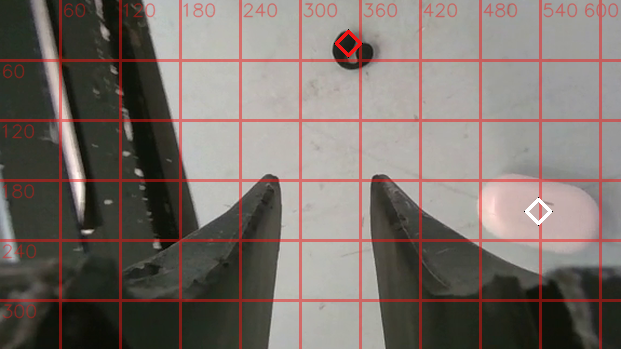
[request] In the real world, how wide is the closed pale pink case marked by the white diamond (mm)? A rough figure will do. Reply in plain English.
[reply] Maybe 39 millimetres.
